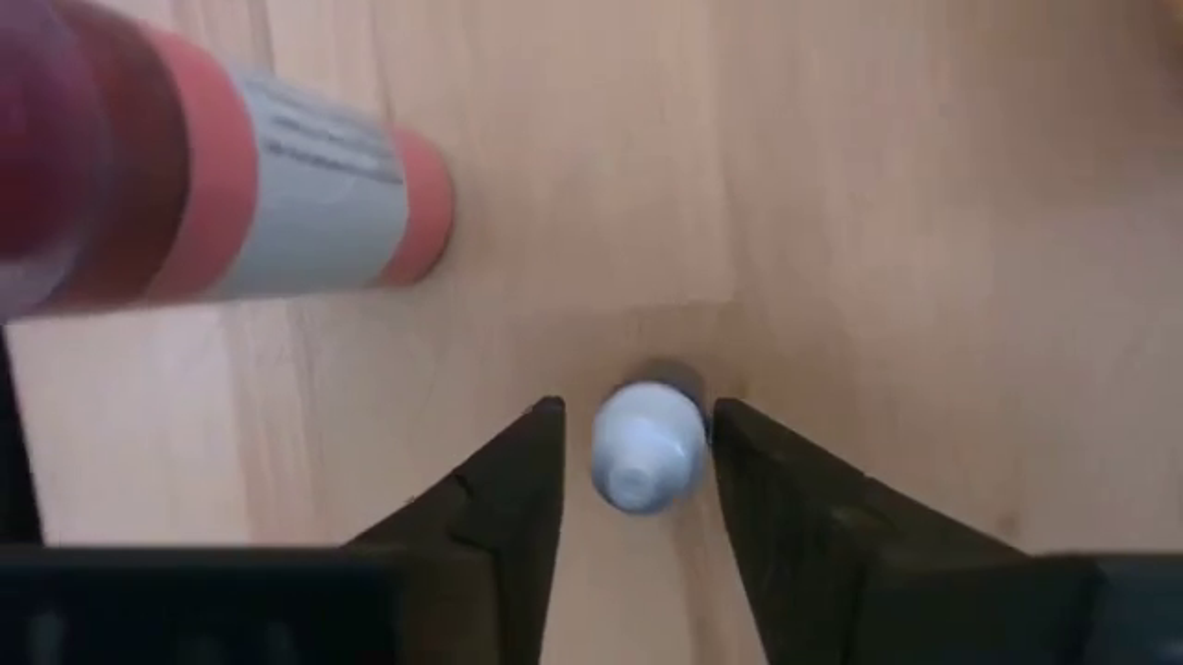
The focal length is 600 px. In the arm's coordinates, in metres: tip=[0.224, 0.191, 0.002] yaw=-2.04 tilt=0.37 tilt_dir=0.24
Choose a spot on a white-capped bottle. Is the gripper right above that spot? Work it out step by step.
White-capped bottle: at (649, 446)
Spot straight below the gripper: (647, 432)
Gap right in the image ≈ 0.004 m
Gap up in the image ≈ 0.004 m
Image right, in the arm's axes = (cos(yaw), sin(yaw)) = (cos(-2.04), sin(-2.04)) = (-0.452, -0.892)
Image up, in the arm's axes = (-sin(yaw), cos(yaw)) = (0.892, -0.452)
Move = gap right × image right + gap up × image up = 0.004 × (-0.452, -0.892) + 0.004 × (0.892, -0.452) = (0.002, -0.005) m
Goal = tip + move = (0.224, 0.191) + (0.002, -0.005) = (0.226, 0.186) m
Distance to move = √(0.002² + (-0.005)²) = 0.005 m
Lined up (within 0.02 m)? 0.005 < 0.02, so yes
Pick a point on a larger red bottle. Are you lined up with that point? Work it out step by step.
Larger red bottle: at (224, 176)
Spot straight below the gripper: (647, 432)
Gap right in the image ≈ -0.046 m
Gap up in the image ≈ 0.040 m
Image right, in the arm's axes = (cos(yaw), sin(yaw)) = (cos(-2.04), sin(-2.04)) = (-0.452, -0.892)
Image up, in the arm's axes = (-sin(yaw), cos(yaw)) = (0.892, -0.452)
Move = gap right × image right + gap up × image up = -0.046 × (-0.452, -0.892) + 0.040 × (0.892, -0.452) = (0.056, 0.023) m
Goal = tip + move = (0.224, 0.191) + (0.056, 0.023) = (0.280, 0.214) m
Distance to move = √(0.056² + 0.023²) = 0.061 m
Lined up (within 0.02 m)? 0.061 ≥ 0.02, so no
